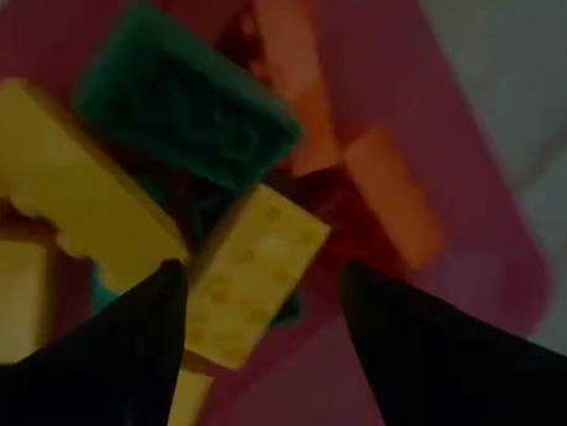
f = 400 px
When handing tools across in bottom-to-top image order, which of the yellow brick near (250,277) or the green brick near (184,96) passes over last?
The green brick.
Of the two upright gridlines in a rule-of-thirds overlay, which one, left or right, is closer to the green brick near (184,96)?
Left.
